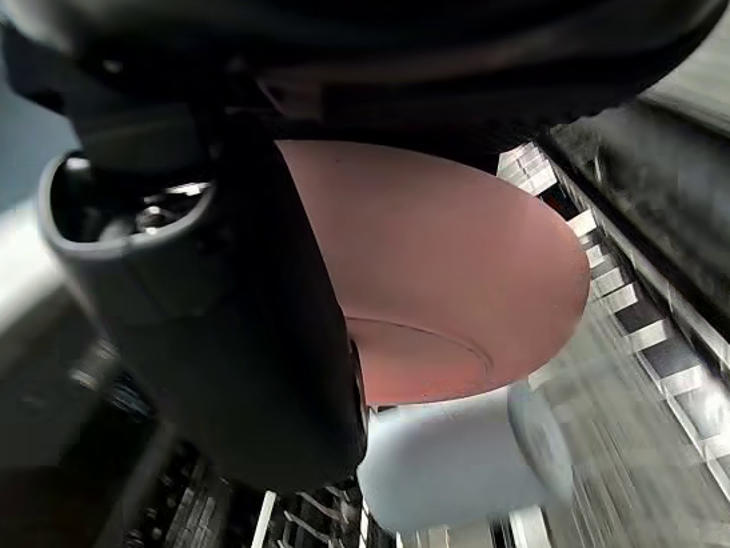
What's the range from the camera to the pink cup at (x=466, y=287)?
8.8 centimeters
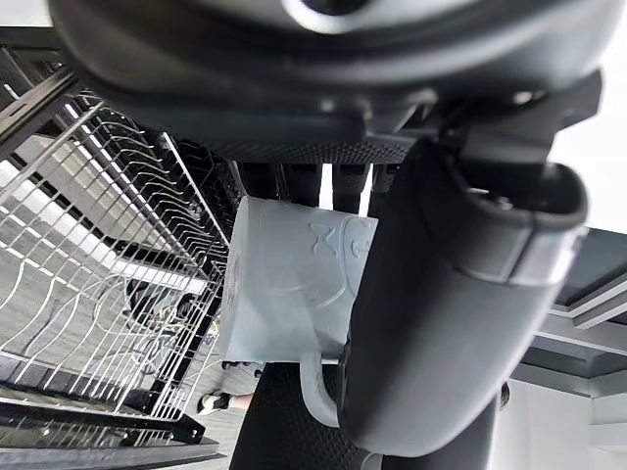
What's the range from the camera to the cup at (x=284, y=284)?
10.8 centimeters
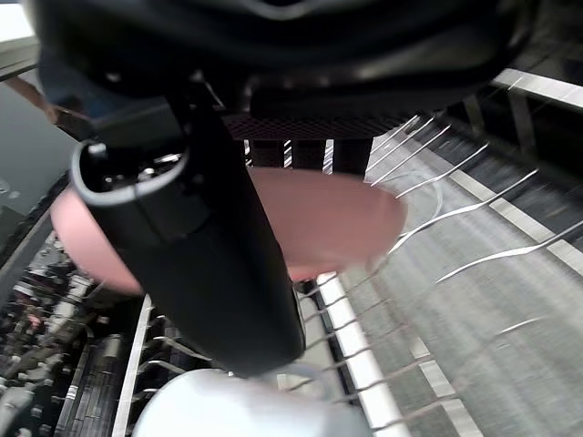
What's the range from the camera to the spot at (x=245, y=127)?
7.1 centimeters
